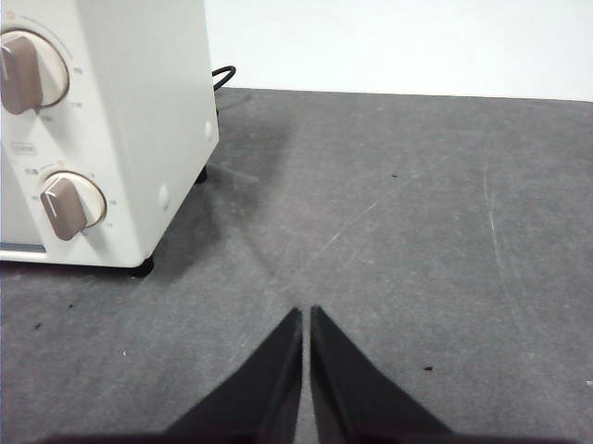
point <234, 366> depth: 242 mm
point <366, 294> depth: 293 mm
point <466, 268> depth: 319 mm
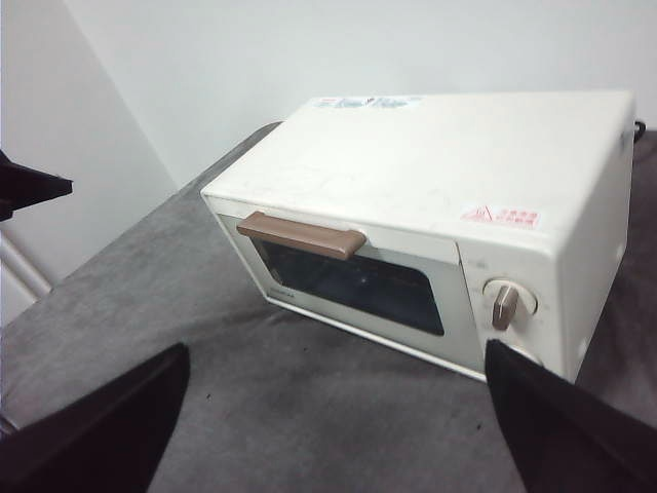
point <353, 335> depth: 541 mm
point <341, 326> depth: 531 mm
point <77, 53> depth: 1358 mm
